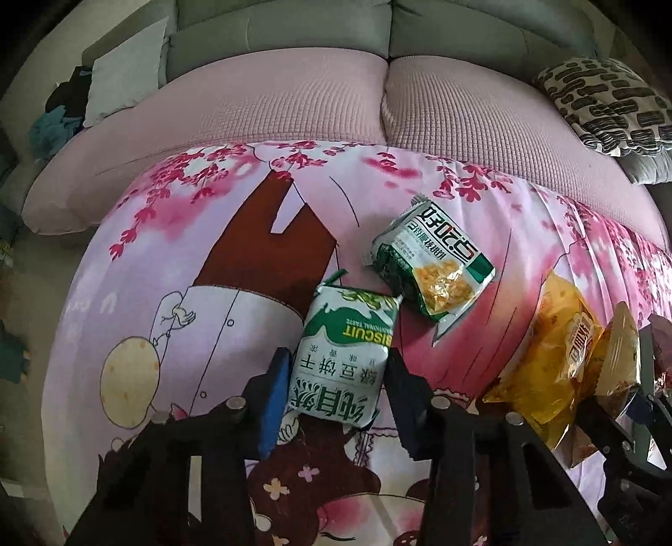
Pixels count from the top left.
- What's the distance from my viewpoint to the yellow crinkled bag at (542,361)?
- About 9.3 cm.
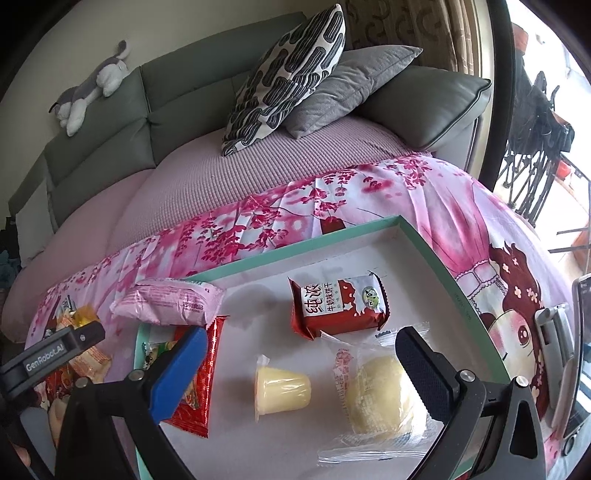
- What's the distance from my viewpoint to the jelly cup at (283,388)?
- About 12.8 cm.
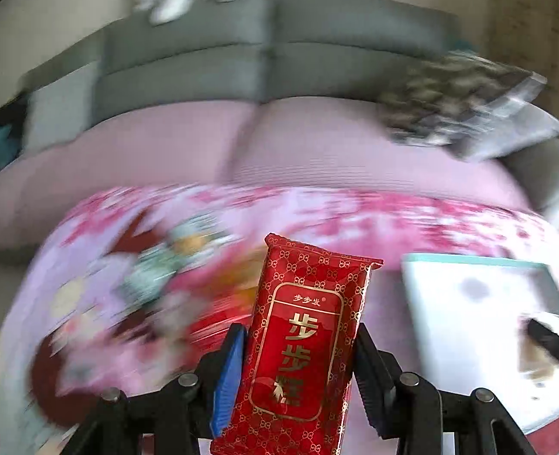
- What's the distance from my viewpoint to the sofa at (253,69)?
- About 84.8 cm.
